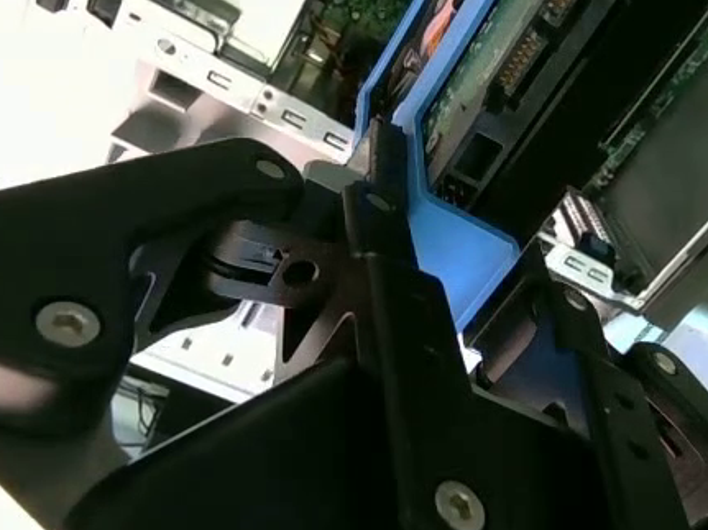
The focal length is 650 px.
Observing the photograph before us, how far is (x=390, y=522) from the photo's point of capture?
6.5 centimetres

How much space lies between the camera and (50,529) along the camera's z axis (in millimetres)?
63

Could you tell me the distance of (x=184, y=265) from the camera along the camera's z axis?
0.102 metres

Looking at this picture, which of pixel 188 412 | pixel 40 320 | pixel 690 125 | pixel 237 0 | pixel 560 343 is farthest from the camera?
pixel 188 412

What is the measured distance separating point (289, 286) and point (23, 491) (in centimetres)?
5.2

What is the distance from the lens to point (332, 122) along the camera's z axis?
1.004 feet

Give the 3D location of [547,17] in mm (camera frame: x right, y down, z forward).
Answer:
(36, -47, 118)

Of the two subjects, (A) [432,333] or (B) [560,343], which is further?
(B) [560,343]

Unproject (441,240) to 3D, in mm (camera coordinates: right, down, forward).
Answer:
(18, -5, 133)

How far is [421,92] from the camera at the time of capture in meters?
0.158

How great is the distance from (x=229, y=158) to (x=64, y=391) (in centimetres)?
5.0

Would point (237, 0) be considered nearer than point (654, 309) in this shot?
Yes

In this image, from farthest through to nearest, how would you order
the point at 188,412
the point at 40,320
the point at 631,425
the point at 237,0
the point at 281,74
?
the point at 188,412
the point at 281,74
the point at 237,0
the point at 631,425
the point at 40,320

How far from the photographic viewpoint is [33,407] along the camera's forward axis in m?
0.067

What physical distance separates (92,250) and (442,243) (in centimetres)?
7.3

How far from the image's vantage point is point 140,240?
85 millimetres

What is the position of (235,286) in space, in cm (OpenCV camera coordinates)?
(-1.9, 0.3, 10.6)

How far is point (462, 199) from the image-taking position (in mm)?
137

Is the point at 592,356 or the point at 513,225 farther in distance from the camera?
the point at 513,225

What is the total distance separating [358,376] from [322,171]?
0.052 metres

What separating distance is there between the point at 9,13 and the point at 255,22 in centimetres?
25.9

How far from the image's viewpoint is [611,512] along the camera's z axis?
0.248ft

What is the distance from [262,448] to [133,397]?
1.558 metres
